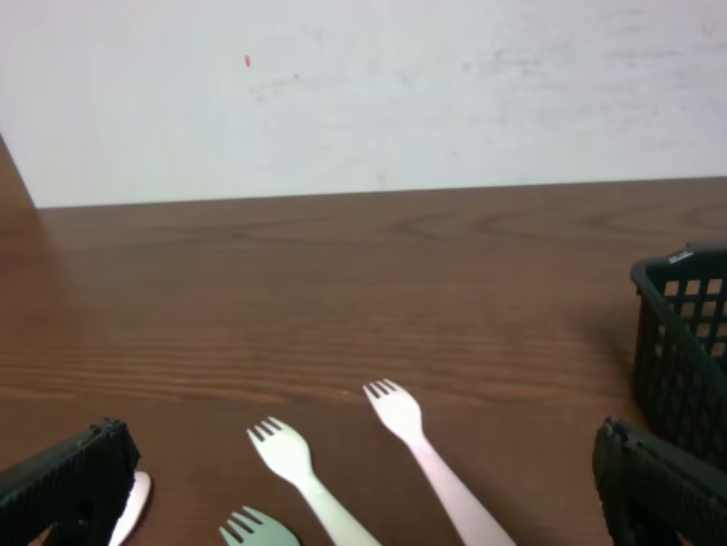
Q1. Does the white fork at (396, 407) lie to the left of the claw here?
1: Yes 2: No
A1. 2

Q2. Is the claw currently positioned right of the white handle at (464, 502)?
1: Yes 2: No
A2. 2

Q3. Considering only the image's vertical axis, to reach the white fork at (396, 407), which way does the white handle at (464, 502) need to move?
1: down 2: up
A3. 2

Q4. In the direction the gripper is pointing, would moving 400 mm leave the fingertips short of the white fork at (396, 407)?
1: Yes 2: No
A4. 2

